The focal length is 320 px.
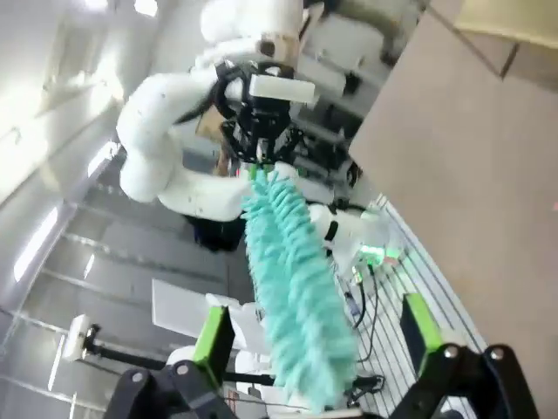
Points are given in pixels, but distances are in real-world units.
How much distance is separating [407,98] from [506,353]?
2.537 feet

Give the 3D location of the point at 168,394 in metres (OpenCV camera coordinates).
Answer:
(-0.037, 0.062, 0.097)

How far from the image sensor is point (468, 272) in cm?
44.7

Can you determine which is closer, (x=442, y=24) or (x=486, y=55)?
(x=486, y=55)

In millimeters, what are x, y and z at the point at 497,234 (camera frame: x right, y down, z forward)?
(348, 24, 409)

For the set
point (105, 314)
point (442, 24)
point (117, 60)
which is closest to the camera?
point (442, 24)

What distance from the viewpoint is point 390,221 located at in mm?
791

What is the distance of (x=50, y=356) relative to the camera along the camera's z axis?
179.2 cm

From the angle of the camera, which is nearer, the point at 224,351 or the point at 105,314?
the point at 224,351

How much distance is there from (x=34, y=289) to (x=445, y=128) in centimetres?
294.8

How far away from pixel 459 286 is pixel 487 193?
0.531 feet

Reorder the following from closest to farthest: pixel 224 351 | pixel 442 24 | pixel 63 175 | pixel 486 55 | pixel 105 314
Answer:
pixel 224 351, pixel 486 55, pixel 442 24, pixel 105 314, pixel 63 175

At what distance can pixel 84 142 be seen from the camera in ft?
10.07

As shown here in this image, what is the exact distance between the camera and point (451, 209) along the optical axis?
1.707 feet

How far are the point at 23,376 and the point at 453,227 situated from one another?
2.59 m

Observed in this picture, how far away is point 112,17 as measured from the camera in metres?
2.50

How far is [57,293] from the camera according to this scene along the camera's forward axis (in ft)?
7.34

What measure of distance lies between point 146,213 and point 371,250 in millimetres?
3335

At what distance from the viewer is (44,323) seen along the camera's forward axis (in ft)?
6.45

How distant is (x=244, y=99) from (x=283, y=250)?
207 millimetres

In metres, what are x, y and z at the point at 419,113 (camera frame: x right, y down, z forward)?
(0.344, -0.249, 0.666)

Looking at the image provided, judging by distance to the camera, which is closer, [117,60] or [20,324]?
[20,324]

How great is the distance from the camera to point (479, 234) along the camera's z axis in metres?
0.45
